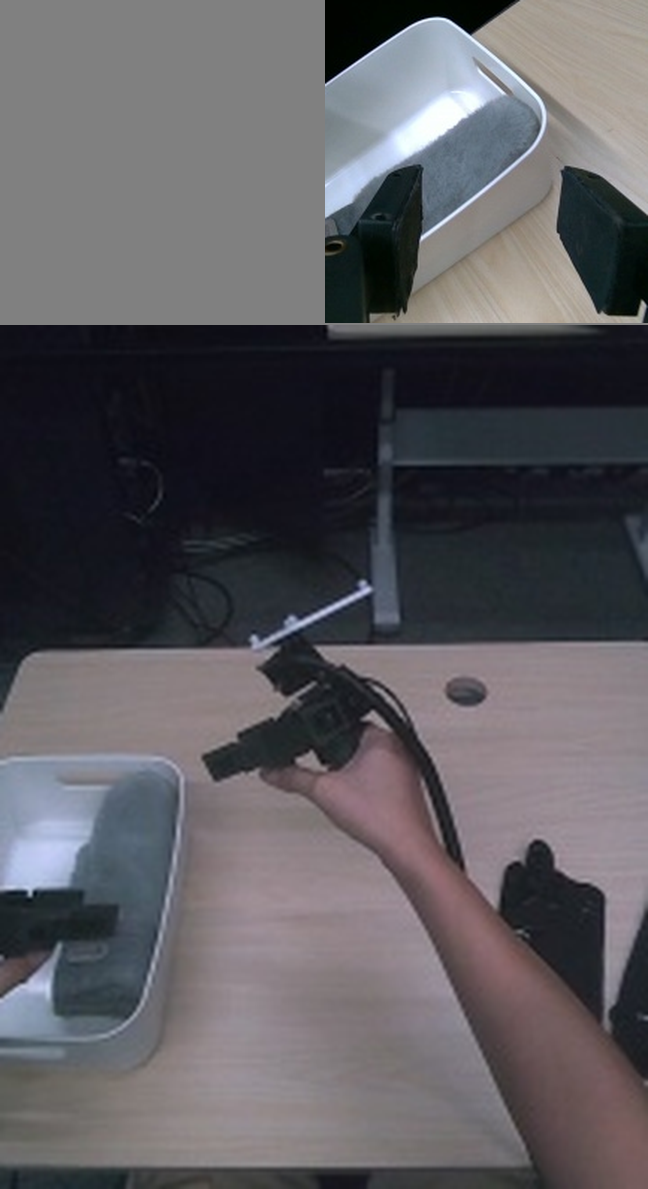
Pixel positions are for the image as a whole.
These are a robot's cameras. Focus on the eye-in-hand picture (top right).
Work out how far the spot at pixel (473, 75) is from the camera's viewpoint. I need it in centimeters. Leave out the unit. 33.2
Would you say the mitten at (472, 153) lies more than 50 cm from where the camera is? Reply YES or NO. NO
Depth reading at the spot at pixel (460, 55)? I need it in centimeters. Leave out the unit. 32.2
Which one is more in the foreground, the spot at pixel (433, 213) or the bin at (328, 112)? spot at pixel (433, 213)
